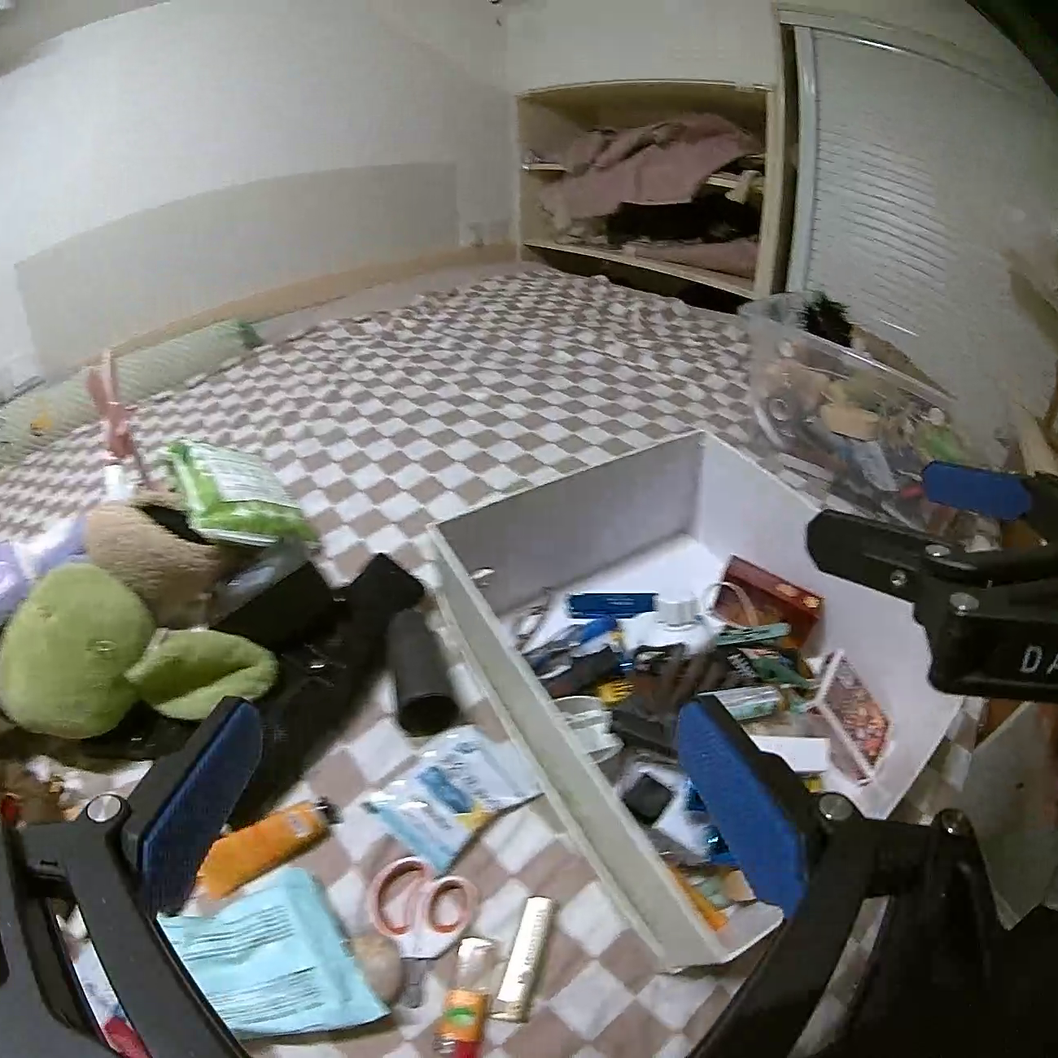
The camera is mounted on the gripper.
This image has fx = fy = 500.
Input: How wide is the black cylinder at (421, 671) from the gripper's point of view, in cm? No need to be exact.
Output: Approx. 4 cm.
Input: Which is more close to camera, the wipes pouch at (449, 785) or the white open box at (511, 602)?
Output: The wipes pouch.
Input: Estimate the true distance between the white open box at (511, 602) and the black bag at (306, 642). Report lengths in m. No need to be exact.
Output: Approx. 0.17 m.
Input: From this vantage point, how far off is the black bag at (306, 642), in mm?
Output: Approx. 373 mm.
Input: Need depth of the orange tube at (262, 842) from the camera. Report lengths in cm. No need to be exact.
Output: Approx. 27 cm.
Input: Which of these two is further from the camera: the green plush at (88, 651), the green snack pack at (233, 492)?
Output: The green snack pack.
